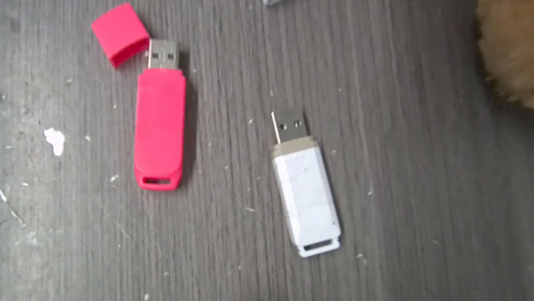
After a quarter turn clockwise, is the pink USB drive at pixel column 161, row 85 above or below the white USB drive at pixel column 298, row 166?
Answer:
Above.
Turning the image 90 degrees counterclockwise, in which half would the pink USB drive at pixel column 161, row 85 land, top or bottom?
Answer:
Bottom.
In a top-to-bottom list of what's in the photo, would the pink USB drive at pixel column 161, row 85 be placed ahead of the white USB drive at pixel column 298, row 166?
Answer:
Yes.
